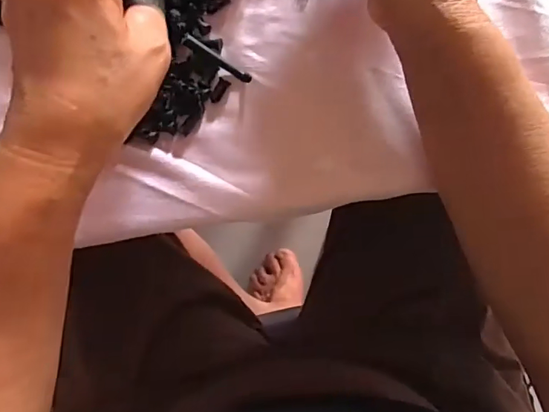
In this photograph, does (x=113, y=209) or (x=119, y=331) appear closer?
(x=113, y=209)

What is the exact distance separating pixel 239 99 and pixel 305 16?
68 mm

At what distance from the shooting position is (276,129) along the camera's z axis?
30.2 cm

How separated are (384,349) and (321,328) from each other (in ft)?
0.209

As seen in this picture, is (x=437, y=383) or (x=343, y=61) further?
(x=437, y=383)

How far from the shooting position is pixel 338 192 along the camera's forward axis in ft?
0.959

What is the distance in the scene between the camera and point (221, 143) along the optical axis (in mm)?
308

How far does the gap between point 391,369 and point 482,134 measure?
24.6 centimetres

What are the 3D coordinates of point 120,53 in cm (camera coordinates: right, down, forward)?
(-7.2, -7.2, 22.6)

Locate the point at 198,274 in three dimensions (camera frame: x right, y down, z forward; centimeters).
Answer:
(-7.4, 6.7, 48.7)

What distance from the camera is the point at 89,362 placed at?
43.4 centimetres

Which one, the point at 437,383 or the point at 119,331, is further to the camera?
the point at 119,331

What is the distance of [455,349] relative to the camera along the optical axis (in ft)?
1.249

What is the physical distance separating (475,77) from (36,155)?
0.695 feet

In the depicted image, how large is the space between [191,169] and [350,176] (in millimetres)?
102

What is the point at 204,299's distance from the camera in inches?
18.85

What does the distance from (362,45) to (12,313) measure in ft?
0.793

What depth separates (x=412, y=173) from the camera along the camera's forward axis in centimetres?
28.1

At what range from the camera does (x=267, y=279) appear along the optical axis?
820mm

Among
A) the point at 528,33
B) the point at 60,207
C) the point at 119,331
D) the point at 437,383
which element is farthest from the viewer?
the point at 119,331

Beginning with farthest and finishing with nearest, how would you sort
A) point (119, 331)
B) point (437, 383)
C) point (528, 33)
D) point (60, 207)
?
point (119, 331), point (437, 383), point (528, 33), point (60, 207)

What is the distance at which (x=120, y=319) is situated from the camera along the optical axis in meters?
0.448

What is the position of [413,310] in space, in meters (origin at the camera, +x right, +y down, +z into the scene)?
(0.120, 0.089, 0.408)
